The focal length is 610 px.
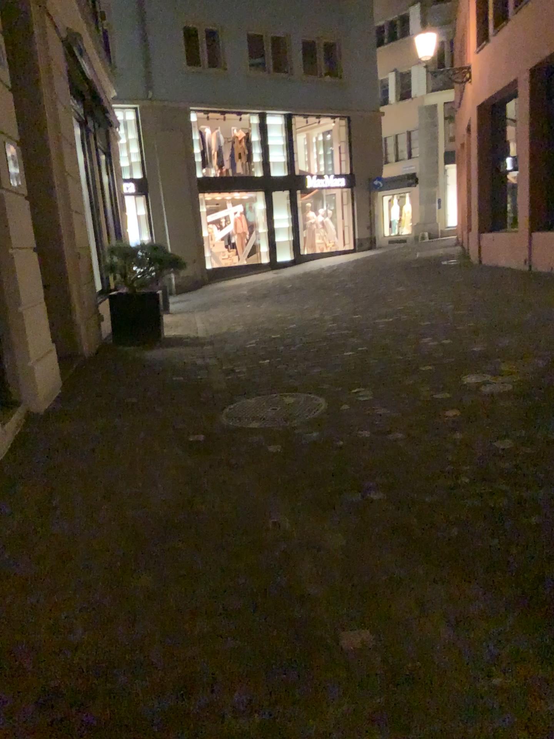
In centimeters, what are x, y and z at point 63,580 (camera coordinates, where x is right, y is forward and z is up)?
(-75, 215, -77)

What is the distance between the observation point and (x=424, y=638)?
1758 mm

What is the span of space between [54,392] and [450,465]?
2.86 meters

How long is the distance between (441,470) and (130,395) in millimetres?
2419

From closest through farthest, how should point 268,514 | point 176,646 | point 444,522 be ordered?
point 176,646 → point 444,522 → point 268,514

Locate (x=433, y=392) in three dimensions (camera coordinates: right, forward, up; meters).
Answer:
(0.97, 3.79, -0.19)

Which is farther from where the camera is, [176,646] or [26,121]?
[26,121]

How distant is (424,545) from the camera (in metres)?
2.18

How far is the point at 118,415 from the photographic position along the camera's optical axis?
3938mm

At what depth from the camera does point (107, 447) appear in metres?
3.39

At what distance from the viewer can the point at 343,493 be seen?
2668mm

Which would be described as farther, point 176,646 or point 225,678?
point 176,646

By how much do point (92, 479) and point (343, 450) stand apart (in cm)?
126

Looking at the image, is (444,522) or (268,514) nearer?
(444,522)

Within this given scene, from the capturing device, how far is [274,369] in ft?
16.0

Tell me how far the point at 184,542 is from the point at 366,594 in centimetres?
77

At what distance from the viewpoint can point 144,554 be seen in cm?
231

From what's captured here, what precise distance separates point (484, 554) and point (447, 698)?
63 cm

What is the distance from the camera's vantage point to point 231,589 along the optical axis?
6.81ft

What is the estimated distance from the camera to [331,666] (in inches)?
66.9

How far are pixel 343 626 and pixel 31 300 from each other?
3.19 m

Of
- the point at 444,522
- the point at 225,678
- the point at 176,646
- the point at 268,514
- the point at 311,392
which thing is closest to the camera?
the point at 225,678

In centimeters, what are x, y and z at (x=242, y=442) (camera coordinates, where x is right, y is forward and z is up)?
(-19, 342, -45)
